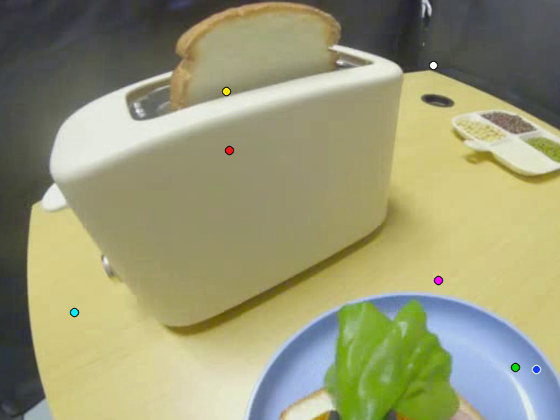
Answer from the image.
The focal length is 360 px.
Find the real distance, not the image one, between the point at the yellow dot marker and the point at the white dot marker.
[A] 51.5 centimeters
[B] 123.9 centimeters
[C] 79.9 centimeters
C
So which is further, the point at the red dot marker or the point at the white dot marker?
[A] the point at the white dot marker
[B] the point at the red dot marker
A
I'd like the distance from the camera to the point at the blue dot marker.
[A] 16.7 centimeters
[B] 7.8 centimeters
A
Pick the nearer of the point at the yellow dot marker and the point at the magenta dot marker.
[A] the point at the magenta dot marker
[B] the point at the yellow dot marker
B
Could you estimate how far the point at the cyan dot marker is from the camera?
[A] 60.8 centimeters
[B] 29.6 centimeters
B
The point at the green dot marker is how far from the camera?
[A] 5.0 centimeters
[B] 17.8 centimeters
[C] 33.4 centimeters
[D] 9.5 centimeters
B
